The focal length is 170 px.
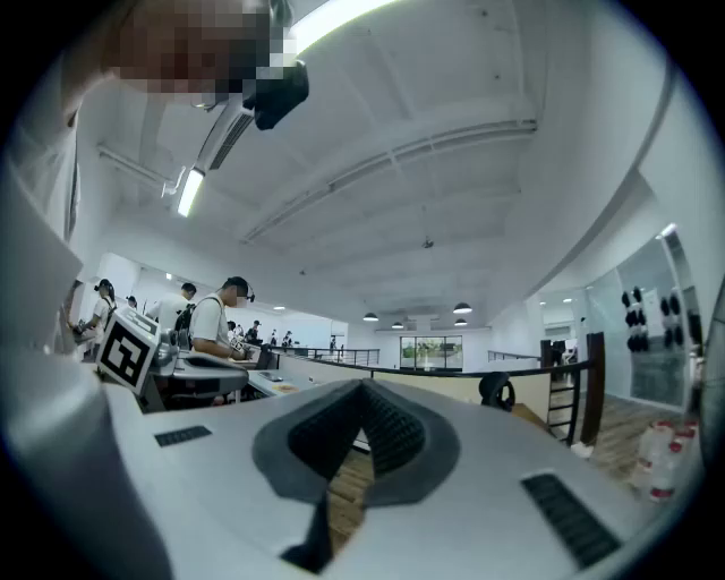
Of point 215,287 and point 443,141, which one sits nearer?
point 443,141

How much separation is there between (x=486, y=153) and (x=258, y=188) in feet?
11.16

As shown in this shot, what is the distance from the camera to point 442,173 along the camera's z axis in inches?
81.72

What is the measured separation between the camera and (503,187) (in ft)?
6.63

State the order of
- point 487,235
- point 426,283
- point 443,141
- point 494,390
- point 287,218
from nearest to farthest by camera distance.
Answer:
point 494,390, point 443,141, point 287,218, point 487,235, point 426,283

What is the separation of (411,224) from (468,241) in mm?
1512

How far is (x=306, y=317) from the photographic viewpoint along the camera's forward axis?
6.67 meters

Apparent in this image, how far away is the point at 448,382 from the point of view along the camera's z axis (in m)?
1.42

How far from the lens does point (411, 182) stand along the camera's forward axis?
91.13 inches

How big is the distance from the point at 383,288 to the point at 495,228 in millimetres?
4233

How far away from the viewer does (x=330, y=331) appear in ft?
21.19

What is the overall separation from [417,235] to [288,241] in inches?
122.20

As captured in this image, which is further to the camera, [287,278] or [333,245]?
[287,278]

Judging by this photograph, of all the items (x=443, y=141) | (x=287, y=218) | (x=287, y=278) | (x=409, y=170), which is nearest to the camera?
(x=443, y=141)

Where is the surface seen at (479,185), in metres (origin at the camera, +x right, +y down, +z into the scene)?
(1.836, -1.683, 2.126)

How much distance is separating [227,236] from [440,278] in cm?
622.6

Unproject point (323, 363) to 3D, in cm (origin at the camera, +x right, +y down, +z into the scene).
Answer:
(-53.8, 96.6, 219.4)

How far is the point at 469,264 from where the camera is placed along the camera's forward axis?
14.635ft

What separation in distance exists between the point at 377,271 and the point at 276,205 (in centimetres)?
351.2

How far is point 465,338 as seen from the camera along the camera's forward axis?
6263mm

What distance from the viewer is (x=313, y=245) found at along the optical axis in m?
4.09

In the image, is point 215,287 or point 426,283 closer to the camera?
point 215,287

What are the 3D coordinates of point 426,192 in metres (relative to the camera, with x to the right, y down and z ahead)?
(1.032, -1.629, 2.459)
